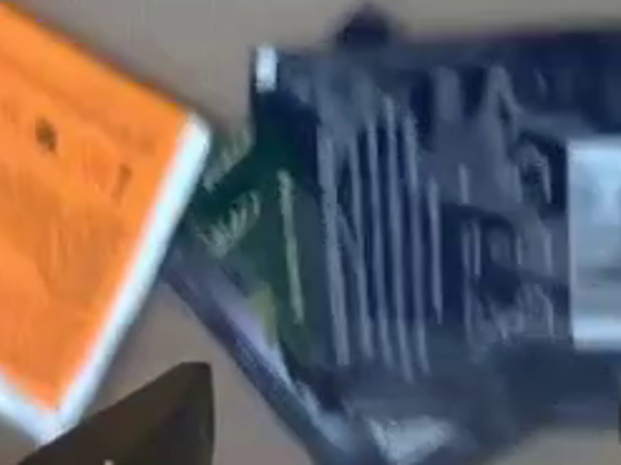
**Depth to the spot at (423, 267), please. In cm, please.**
13.4

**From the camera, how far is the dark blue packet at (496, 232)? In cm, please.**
12.7

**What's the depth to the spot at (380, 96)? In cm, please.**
13.1

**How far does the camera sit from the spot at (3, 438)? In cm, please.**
19.5

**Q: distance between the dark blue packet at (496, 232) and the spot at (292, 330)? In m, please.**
0.043

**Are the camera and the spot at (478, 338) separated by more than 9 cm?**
yes

